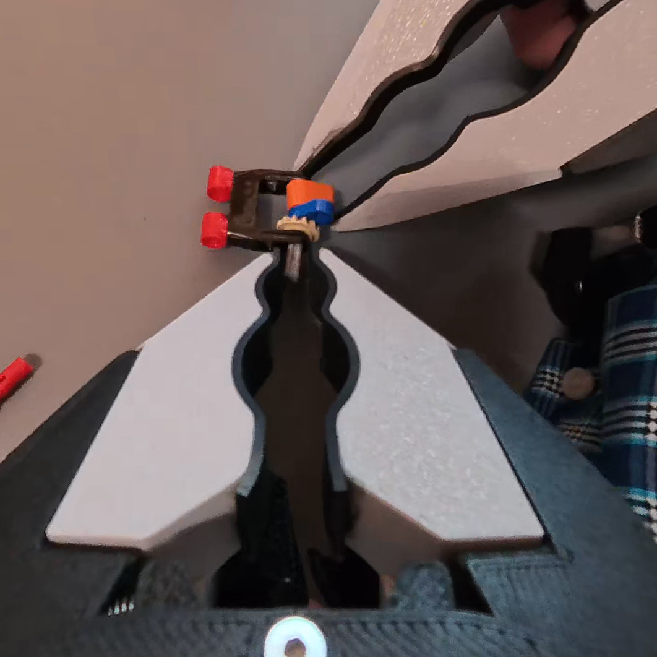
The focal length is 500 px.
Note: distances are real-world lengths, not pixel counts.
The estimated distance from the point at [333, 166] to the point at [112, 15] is 3 inches.
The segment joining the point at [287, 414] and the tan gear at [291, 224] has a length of 2 inches.
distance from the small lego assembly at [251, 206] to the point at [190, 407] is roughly 3 inches
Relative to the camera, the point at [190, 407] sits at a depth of 3 inches.
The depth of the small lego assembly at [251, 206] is 6 inches.
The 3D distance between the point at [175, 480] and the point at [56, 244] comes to 4 inches.
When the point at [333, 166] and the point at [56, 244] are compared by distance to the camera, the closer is the point at [56, 244].
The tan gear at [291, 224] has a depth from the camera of 6 inches.
